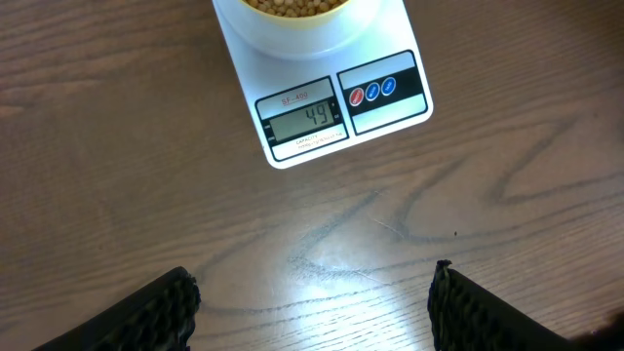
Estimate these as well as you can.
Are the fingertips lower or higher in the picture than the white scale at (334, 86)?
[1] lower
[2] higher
1
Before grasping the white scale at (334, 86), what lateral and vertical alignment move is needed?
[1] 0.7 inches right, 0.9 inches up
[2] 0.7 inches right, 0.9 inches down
1
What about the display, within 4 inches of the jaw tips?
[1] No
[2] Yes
1
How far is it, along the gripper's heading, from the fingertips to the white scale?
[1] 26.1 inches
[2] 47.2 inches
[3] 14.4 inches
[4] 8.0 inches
4
